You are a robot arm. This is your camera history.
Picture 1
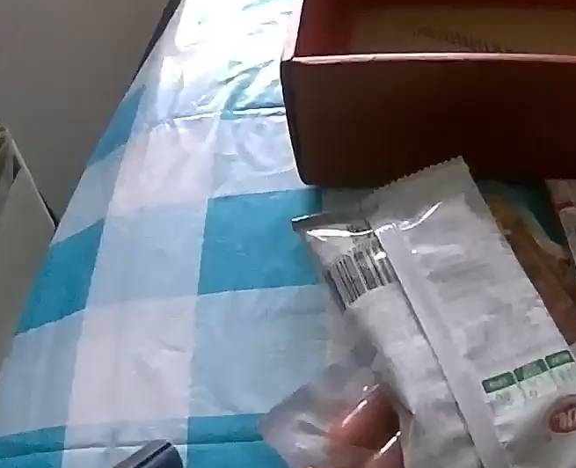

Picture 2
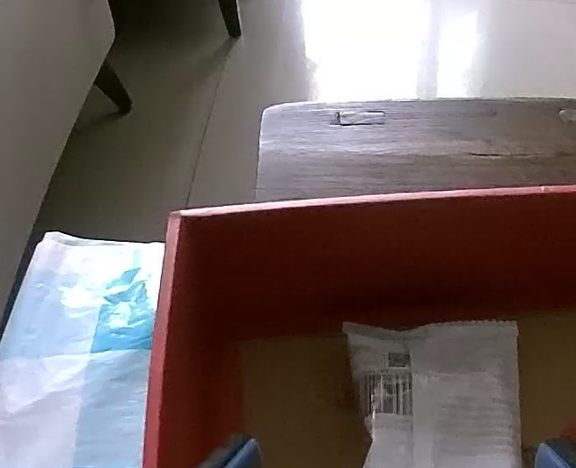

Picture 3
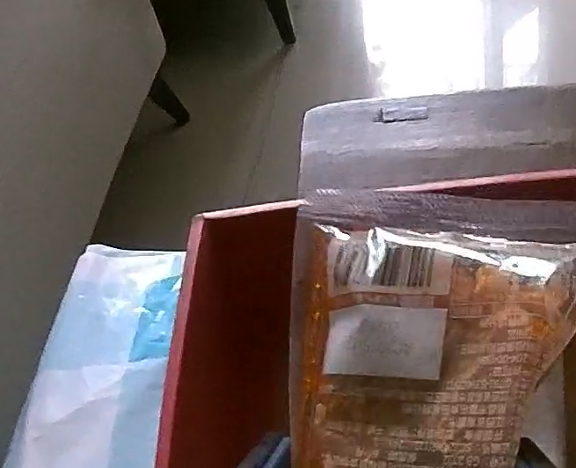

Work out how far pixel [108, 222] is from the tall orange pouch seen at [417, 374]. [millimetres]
about 658 mm
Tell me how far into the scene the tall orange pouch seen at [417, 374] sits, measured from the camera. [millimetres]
about 134 mm
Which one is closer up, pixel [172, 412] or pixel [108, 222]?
pixel [172, 412]
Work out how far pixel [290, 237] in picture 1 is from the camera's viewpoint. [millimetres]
about 287 mm
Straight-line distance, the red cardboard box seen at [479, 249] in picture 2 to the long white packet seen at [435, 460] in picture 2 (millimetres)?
about 84 mm
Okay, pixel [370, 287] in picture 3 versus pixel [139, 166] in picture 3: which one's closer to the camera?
pixel [370, 287] in picture 3
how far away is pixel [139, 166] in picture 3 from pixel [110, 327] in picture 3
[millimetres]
about 527 mm
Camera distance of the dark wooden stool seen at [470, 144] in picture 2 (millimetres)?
about 382 mm
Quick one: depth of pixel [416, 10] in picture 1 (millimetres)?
about 397 mm
